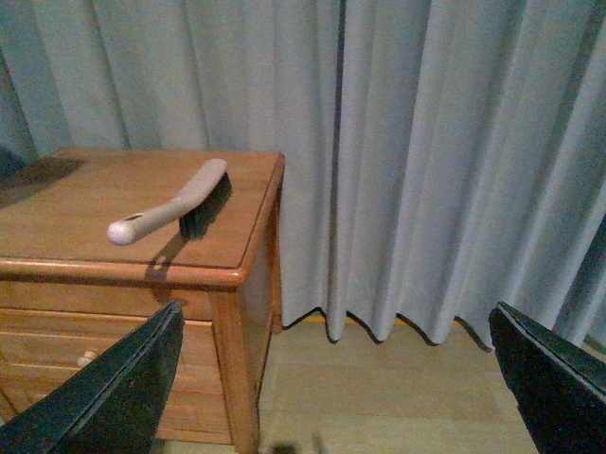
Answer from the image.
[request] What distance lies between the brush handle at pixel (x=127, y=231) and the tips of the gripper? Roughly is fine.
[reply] Measured at the fingertips, my distance to the brush handle at pixel (x=127, y=231) is 28 cm.
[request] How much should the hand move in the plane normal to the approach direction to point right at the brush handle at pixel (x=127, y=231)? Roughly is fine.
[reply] The sideways and vertical offset from the gripper's axis to the brush handle at pixel (x=127, y=231) is 16 cm left and 10 cm down.
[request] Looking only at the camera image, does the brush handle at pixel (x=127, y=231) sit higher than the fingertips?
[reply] Yes.
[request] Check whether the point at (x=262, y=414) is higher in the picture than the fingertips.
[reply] No.
